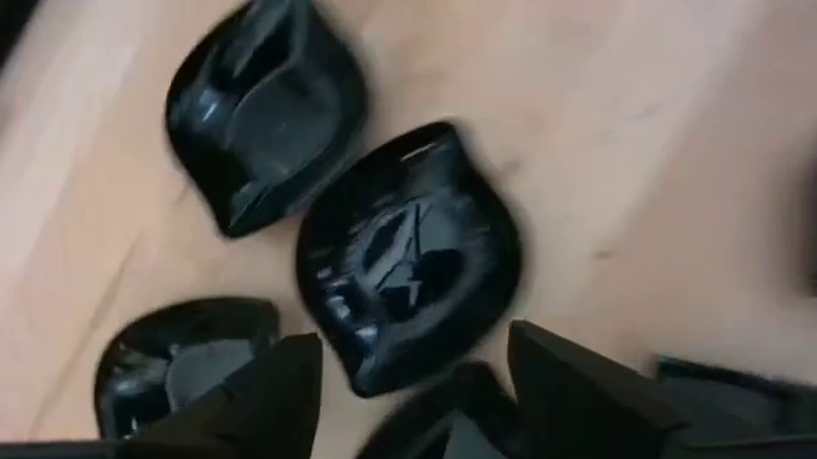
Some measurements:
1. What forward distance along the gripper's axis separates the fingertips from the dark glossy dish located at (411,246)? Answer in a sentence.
Projected onto the approach axis, the distance from the fingertips to the dark glossy dish located at (411,246) comes to 6.6 cm.
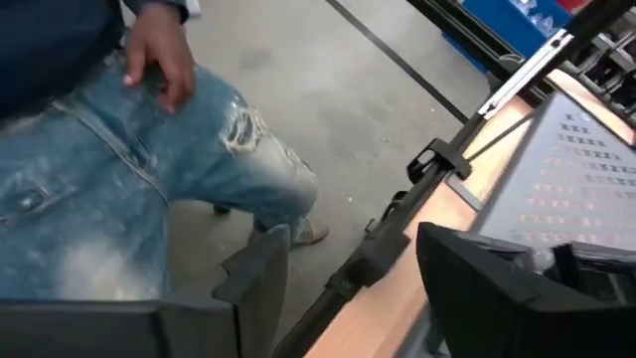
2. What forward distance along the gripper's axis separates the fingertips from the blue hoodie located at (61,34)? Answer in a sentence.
Projected onto the approach axis, the distance from the fingertips to the blue hoodie located at (61,34) comes to 23.9 cm.
